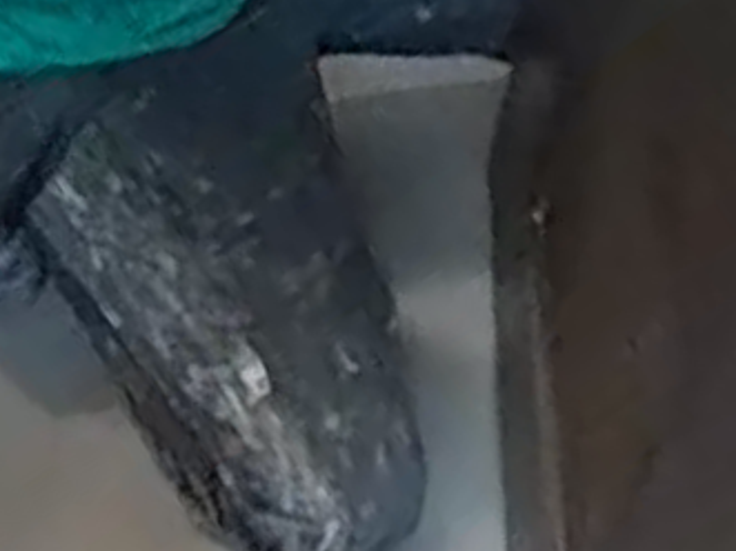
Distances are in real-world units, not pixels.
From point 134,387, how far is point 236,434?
0.089 metres

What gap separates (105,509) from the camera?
3.786 ft

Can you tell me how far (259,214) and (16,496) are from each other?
304mm

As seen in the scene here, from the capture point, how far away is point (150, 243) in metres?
1.055

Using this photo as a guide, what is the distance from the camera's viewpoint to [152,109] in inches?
41.30

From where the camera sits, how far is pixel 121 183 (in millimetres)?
1046

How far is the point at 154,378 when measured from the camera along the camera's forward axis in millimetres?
1082

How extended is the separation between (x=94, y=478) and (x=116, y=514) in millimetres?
34

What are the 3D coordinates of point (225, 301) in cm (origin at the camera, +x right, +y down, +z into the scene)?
(-9.2, 1.6, 104.9)

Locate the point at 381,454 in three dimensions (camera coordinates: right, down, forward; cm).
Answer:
(0.8, 11.8, 108.4)

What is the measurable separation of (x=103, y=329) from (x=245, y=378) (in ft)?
0.362

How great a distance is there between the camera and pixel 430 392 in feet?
4.199

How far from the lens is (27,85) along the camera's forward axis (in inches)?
41.06

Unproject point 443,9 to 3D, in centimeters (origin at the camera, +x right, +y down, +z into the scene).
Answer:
(5.5, -19.7, 124.9)

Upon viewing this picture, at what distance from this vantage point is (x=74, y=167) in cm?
104.7

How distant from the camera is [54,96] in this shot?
3.419ft
